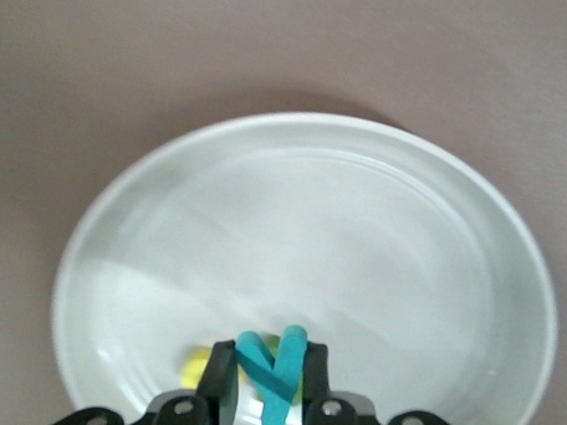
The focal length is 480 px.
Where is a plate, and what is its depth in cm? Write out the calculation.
Pixel: (338, 226)
Endpoints: (63, 253), (554, 296)
Size in the image = √((554 − 63)² + (296 − 253)²) = 493 px
Real size ≈ 18.4 cm
Depth = focal length × real size / size in the image = 480 × 18.4 / 493 = 17.9 cm
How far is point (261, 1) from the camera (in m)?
0.171
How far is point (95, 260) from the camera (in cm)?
18.6
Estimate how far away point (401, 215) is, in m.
0.193
